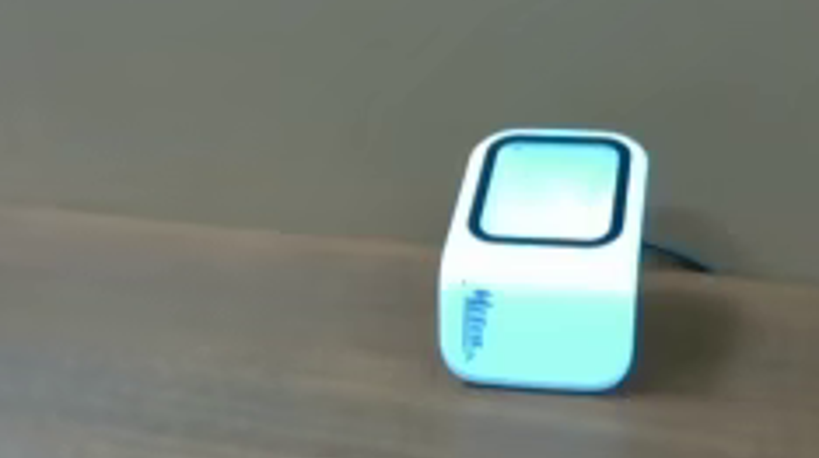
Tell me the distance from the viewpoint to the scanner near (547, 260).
roughly 20.2 in
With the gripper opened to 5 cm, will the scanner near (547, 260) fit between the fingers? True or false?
false
